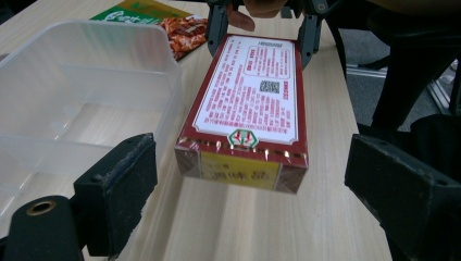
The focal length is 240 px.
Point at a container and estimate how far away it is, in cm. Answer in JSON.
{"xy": [90, 78], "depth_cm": 27.0}
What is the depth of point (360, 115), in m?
1.20
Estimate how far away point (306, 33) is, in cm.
16.3
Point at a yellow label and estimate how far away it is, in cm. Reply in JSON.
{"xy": [226, 169], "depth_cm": 11.6}
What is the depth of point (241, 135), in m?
0.12
